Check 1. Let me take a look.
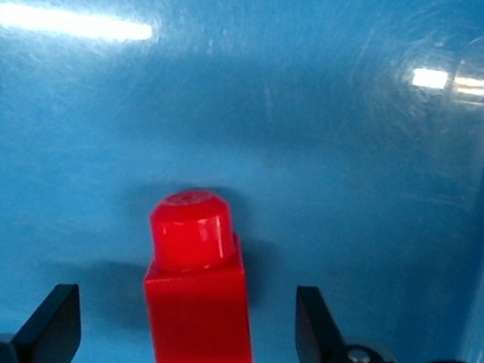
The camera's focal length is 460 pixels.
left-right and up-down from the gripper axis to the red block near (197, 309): 0.5 centimeters right; 1.4 centimeters up.
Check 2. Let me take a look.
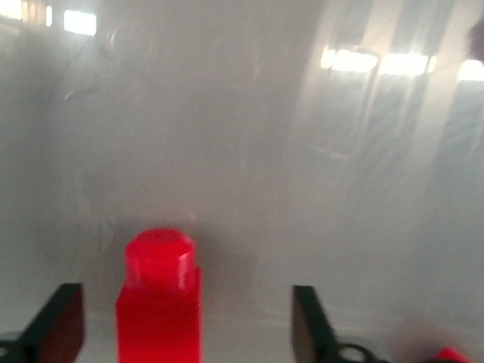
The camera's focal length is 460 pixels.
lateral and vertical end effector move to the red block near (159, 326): 1.0 centimeters left; 0.1 centimeters down.
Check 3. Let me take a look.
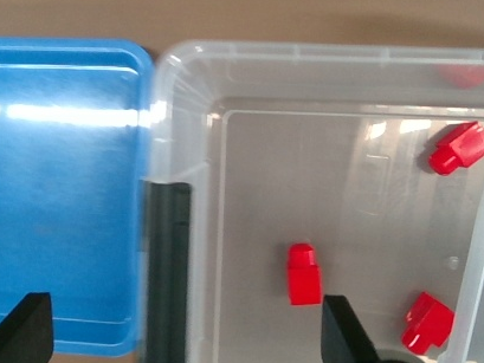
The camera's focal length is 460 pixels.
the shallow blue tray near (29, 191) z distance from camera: 51.2 centimeters.
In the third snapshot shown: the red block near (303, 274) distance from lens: 45.5 centimeters.
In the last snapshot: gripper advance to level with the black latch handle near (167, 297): 16.1 centimeters.
